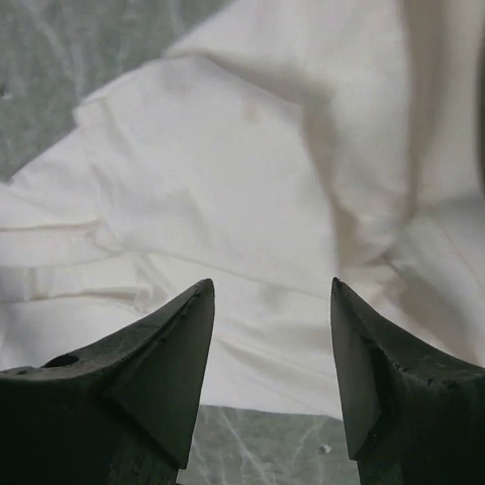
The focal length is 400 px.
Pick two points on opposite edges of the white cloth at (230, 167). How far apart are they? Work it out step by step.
Actual size ≈ 24.9 cm
Edges: (197, 28), (290, 412)
Size in pixels = √((290 − 197)² + (412 − 28)²) = 395 px
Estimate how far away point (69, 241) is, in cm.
36.2
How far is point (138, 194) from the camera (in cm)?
28.3
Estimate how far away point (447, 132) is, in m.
0.162
